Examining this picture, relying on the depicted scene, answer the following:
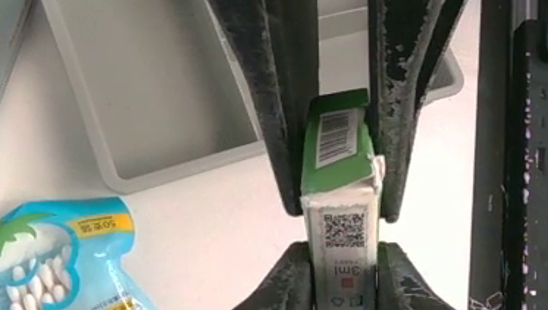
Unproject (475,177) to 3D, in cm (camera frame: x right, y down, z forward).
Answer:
(14.4, 1.6, 43.8)

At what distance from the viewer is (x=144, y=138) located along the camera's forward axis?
38.7 centimetres

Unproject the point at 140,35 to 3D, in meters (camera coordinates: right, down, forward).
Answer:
(-0.081, -0.073, 0.408)

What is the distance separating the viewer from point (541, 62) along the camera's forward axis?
1.541 ft

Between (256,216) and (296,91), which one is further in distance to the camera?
(256,216)

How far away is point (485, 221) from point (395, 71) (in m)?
0.34

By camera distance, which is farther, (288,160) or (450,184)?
(450,184)

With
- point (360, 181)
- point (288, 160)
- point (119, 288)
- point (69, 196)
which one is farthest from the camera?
point (69, 196)

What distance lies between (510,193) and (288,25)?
356mm

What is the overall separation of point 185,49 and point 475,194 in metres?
0.22

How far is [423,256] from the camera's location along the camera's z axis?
0.40 meters

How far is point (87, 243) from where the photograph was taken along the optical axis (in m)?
0.34

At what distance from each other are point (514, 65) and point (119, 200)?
306 mm

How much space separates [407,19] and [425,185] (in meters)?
0.32

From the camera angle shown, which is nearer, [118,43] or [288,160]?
[288,160]

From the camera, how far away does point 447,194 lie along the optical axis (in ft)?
1.38

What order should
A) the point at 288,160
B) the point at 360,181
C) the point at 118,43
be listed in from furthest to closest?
the point at 118,43
the point at 288,160
the point at 360,181

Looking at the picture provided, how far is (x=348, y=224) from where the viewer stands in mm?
122

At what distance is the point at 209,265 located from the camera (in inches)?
14.75

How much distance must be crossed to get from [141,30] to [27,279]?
0.17m

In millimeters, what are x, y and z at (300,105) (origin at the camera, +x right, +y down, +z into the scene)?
(6, -11, 137)

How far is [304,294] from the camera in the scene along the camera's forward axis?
0.397ft

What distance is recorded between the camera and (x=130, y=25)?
0.41 m
